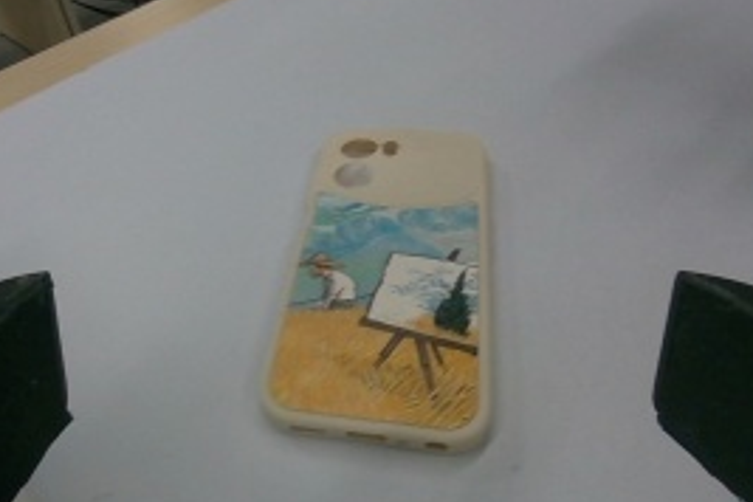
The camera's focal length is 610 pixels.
For the cream phone case, the width is 0.075 m.
Relative to the camera, the cream phone case sits at a depth of 0.208 m.
